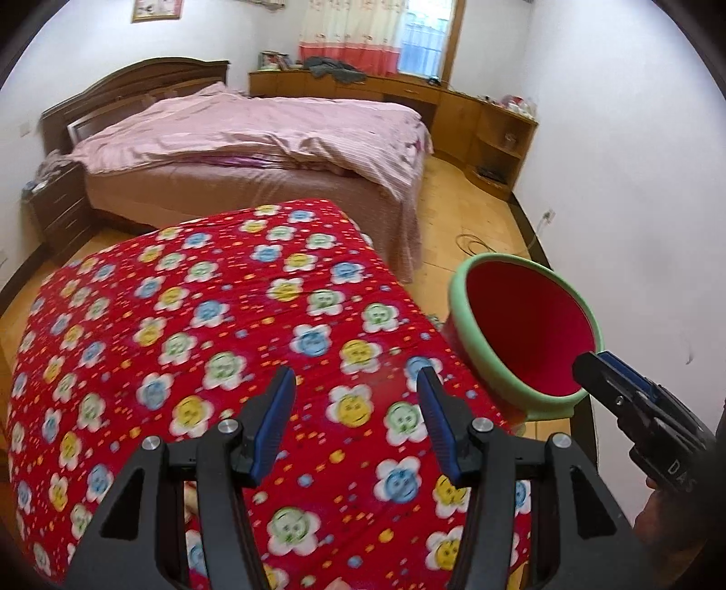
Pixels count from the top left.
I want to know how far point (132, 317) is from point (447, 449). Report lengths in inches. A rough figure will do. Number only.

13

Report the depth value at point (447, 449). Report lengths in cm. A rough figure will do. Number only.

7

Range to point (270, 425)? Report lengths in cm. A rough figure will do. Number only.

8

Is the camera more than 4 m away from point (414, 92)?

nope

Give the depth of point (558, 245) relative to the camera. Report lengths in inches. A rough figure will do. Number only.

49

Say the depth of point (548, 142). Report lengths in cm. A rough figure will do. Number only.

142

